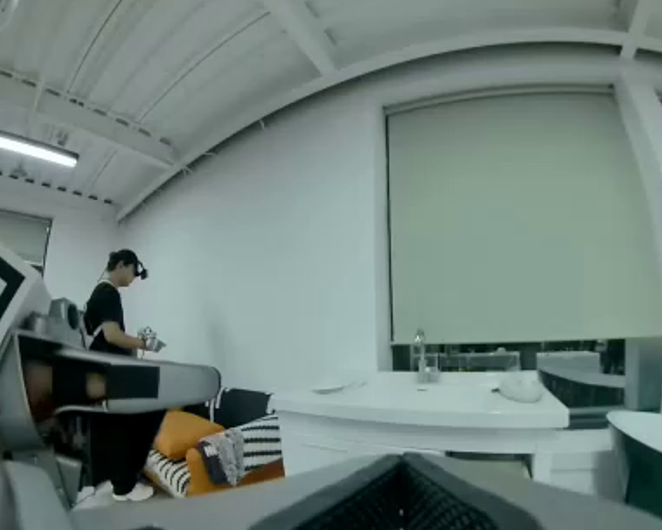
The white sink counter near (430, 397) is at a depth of 0.89 metres.
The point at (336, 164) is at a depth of 1.62 metres.
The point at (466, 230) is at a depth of 1.29 metres.
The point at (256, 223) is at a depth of 1.88 metres.
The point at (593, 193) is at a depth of 0.95 metres.
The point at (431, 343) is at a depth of 1.26 metres.
